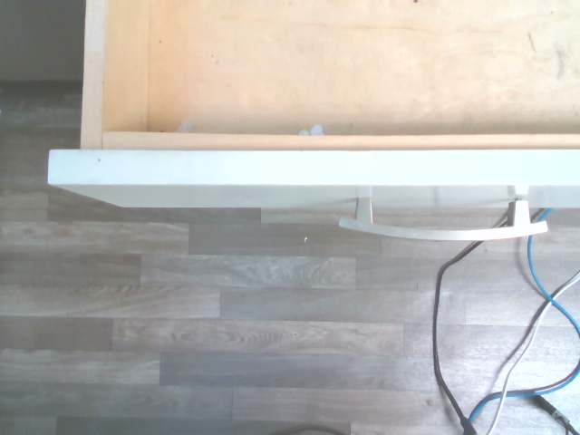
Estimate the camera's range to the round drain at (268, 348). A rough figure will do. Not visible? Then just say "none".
none
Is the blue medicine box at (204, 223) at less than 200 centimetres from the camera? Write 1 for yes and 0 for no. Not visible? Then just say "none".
none
